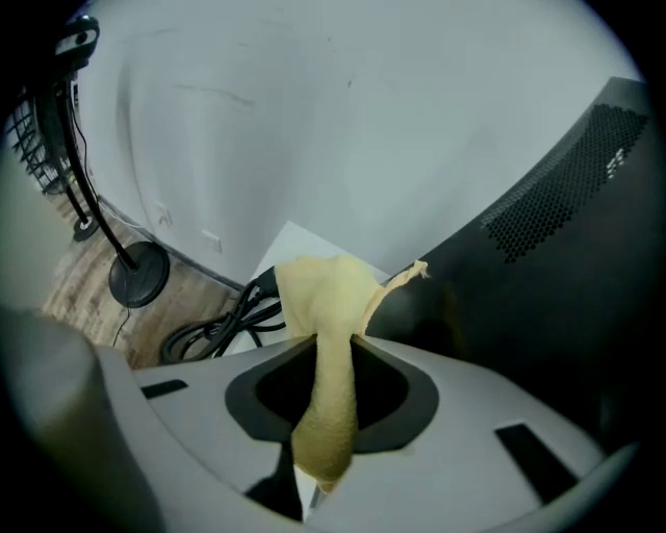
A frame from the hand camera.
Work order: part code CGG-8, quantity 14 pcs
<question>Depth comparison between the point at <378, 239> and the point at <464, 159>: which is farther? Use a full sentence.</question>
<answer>Between the point at <378, 239> and the point at <464, 159>, the one lying at greater depth is the point at <378, 239>.</answer>
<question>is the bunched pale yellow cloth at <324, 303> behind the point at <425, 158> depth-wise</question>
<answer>no</answer>
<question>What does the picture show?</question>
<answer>A fisheye view shows a pale yellow cloth hanging at a grey and black gripper, with a white wall, a coiled black cable, a dark perforated panel and black round-based stands around it.</answer>
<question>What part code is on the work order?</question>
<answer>The part code is CGG-8.</answer>
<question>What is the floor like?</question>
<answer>The floor at the left has a wood-plank look.</answer>
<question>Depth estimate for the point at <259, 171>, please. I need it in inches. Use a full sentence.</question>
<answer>The depth of the point at <259, 171> is 13.1 in.</answer>
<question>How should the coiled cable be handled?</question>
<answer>Lift it by the whole coil and avoid pulling or sharply bending it.</answer>
